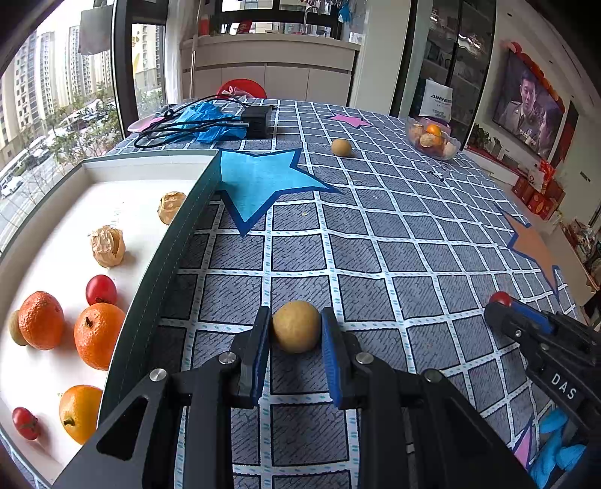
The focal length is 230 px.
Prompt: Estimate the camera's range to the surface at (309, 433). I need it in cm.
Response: Roughly 8.8 centimetres.

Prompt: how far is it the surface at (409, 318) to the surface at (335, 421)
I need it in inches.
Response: Best guess: 3.2 inches.

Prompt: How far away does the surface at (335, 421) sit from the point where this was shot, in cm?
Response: It's 9.2 centimetres away.

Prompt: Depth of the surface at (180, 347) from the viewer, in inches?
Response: Close to 4.3 inches.

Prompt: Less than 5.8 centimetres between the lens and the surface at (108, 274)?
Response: no

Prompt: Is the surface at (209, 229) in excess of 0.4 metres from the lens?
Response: no

